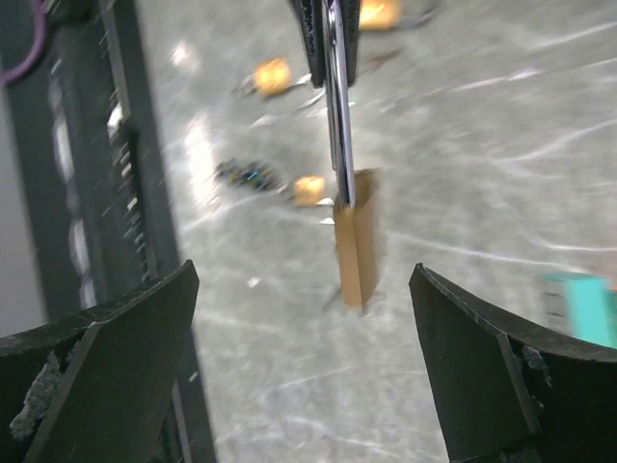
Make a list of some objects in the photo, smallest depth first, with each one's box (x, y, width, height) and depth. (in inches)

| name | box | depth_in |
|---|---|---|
| teal box | [543, 273, 74, 75] | 14.6 |
| yellow plastic part | [254, 57, 37, 39] | 16.2 |

